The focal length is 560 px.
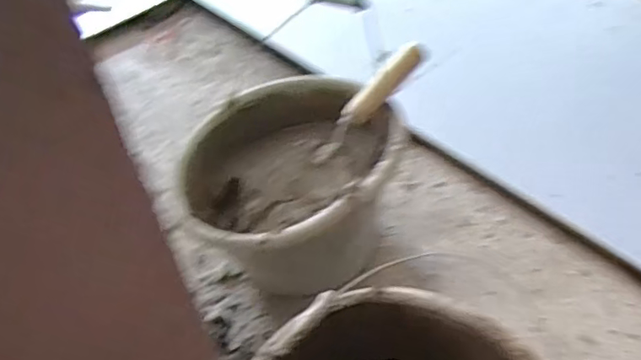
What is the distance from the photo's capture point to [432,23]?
114.6 centimetres

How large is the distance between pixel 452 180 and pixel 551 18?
500mm

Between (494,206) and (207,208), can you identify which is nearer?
(207,208)

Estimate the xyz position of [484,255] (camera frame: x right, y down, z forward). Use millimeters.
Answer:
(228, 105, 787)

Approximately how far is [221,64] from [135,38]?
22.8cm

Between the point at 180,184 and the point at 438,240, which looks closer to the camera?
the point at 180,184

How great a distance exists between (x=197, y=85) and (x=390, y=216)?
51.9 cm

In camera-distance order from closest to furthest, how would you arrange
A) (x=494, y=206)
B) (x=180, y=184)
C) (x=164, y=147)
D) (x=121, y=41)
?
1. (x=180, y=184)
2. (x=494, y=206)
3. (x=164, y=147)
4. (x=121, y=41)

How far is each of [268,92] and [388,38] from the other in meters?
0.42

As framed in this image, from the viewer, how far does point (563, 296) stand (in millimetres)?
747

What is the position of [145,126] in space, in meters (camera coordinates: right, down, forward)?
(-0.329, -0.101, 1.032)

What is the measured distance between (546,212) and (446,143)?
193 millimetres

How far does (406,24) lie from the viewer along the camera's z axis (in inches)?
44.63

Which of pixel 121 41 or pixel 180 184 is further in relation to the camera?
pixel 121 41

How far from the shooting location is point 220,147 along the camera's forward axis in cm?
73.8

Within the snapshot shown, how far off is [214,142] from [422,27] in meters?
0.59

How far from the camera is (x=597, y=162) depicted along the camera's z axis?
2.994 ft

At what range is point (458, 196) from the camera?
87.4 cm

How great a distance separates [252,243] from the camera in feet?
1.98

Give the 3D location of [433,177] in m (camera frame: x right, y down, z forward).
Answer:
(0.179, -0.004, 0.896)

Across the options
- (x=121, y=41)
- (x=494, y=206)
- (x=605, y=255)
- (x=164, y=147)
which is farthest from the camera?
(x=121, y=41)

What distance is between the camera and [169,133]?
1033 millimetres

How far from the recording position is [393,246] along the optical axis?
790 millimetres
